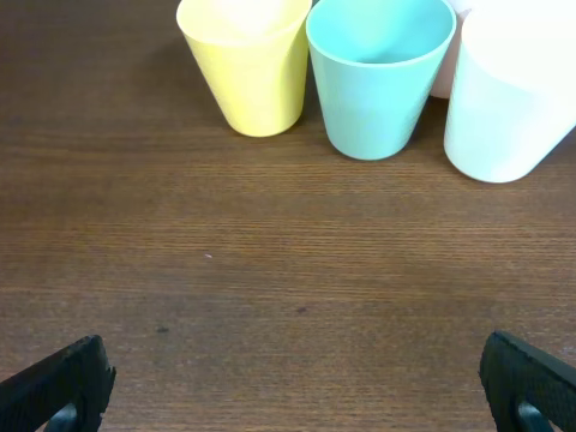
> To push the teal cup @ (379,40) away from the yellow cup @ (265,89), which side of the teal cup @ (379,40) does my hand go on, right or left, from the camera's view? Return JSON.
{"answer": "left"}
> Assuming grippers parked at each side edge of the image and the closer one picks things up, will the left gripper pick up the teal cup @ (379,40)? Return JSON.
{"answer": "no"}
